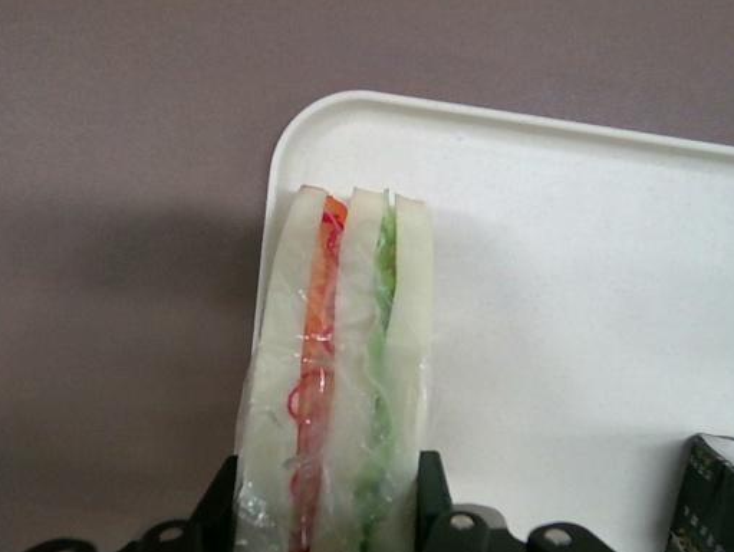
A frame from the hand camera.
is pixel (302, 230) more distant from the lens than pixel (173, 344)
Yes or no?
no
Pixel (171, 332) — depth?
239mm
Roughly how far is pixel (127, 480) from pixel (171, 332) in the actual scene?
70mm
